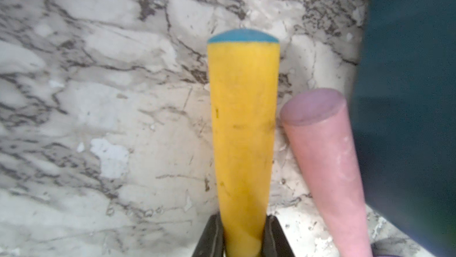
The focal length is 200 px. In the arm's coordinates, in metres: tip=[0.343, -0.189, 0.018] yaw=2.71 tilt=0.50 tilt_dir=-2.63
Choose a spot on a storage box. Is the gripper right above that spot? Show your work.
Storage box: pixel (442, 57)
Going straight down, the gripper lands at: (240, 224)
Error right in the picture ≈ 0.059 m
Error up in the picture ≈ 0.070 m
Picture right, in the arm's axes = (cos(yaw), sin(yaw)) = (cos(2.71), sin(2.71)) = (-0.908, 0.418)
Picture up, in the arm's axes = (-sin(yaw), cos(yaw)) = (-0.418, -0.908)
Move = error right × picture right + error up × picture up = 0.059 × (-0.908, 0.418) + 0.070 × (-0.418, -0.908) = (-0.083, -0.039) m
Target = tip + move = (0.343, -0.189) + (-0.083, -0.039) = (0.260, -0.228) m
Length of the move = √((-0.083)² + (-0.039)²) = 0.092 m
Lined up (within 0.02 m)? 0.092 ≥ 0.02, so no
